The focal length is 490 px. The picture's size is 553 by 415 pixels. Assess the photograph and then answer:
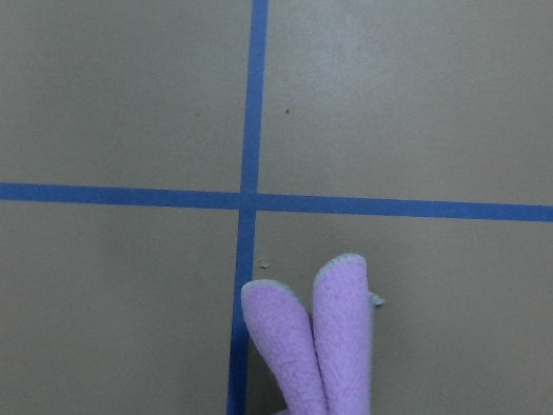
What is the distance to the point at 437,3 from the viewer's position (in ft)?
1.017

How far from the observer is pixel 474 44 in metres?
0.306

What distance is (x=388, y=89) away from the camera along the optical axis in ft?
0.984

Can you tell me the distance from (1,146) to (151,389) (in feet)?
0.536

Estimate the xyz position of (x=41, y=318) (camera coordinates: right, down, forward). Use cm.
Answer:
(-13.0, 6.1, 27.5)

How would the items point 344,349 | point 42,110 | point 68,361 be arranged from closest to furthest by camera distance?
1. point 344,349
2. point 68,361
3. point 42,110

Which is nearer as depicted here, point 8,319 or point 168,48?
point 8,319

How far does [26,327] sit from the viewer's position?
0.274 m

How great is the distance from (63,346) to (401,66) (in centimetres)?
25.7

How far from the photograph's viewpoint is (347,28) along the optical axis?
306 mm

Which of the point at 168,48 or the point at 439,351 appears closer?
the point at 439,351

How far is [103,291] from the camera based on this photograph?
0.277m

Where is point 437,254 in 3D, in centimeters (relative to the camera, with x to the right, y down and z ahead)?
(9.5, 2.8, 28.5)

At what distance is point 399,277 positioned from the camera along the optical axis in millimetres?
282

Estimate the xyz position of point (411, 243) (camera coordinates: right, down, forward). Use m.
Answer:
(0.080, 0.022, 0.285)

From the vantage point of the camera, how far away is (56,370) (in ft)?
0.888

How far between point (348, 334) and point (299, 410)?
0.035 m

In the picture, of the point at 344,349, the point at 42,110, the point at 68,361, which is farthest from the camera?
the point at 42,110

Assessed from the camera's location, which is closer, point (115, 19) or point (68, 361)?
point (68, 361)

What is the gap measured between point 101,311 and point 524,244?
0.249 metres

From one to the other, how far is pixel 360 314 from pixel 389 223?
92 millimetres

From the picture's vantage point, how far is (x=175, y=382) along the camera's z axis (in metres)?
0.270
